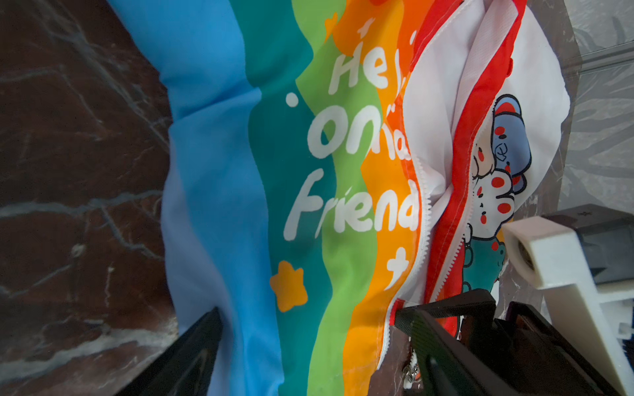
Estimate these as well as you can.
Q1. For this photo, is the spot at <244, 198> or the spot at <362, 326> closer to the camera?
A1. the spot at <244, 198>

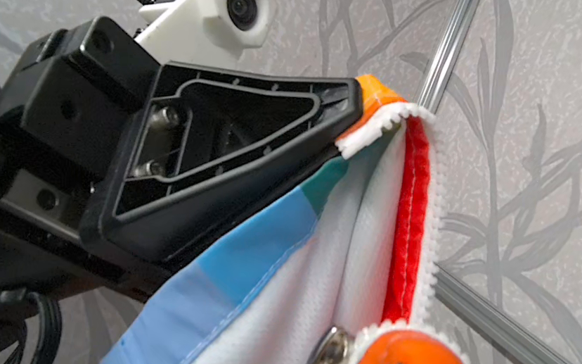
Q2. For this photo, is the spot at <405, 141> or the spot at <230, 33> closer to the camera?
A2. the spot at <405, 141>

